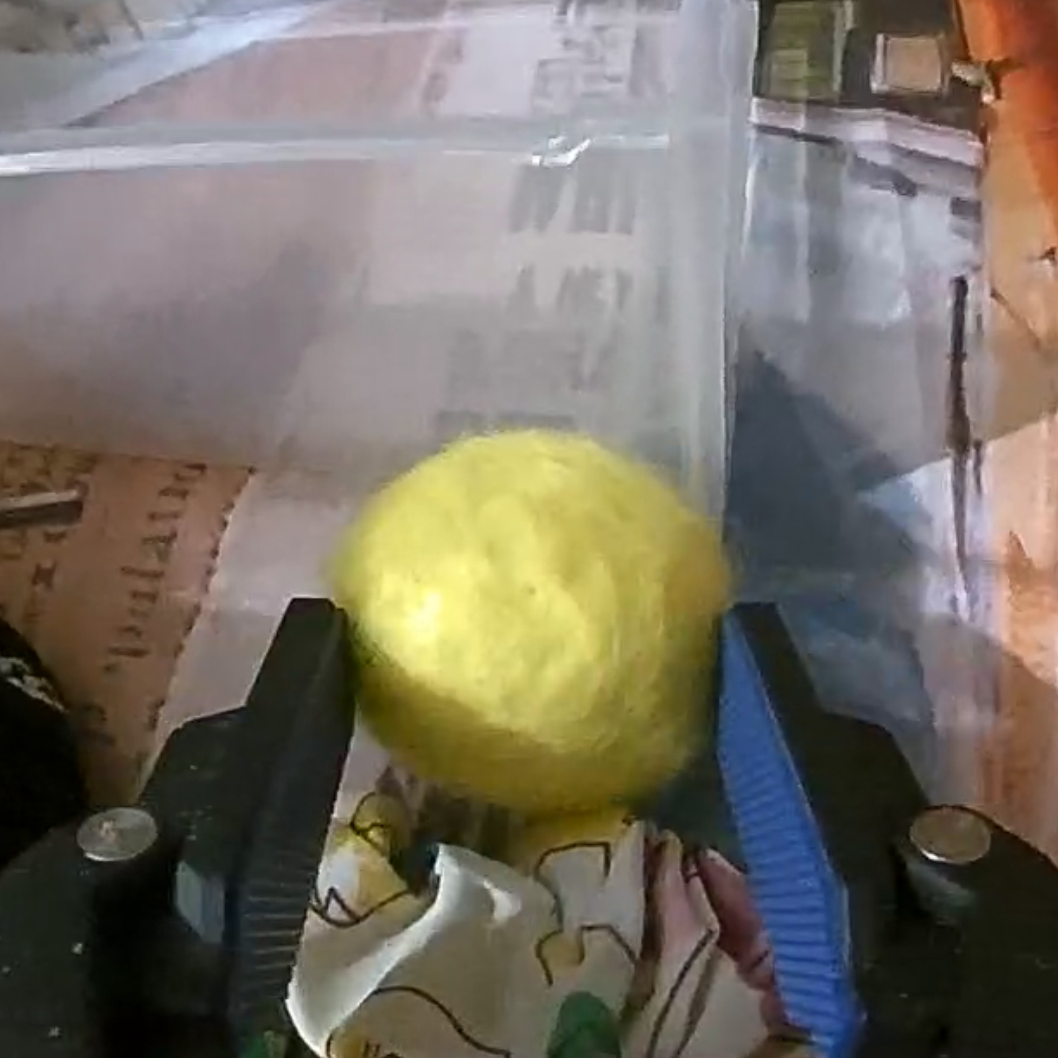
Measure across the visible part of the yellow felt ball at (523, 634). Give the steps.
True size: about 4.5 cm
Edges: (498, 812), (553, 430)
Size in the image = sqrt((553 - 498)^2 + (812 - 430)^2) = 386 px
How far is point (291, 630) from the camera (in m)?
0.11
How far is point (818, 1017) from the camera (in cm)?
6.8
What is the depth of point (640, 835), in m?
0.11
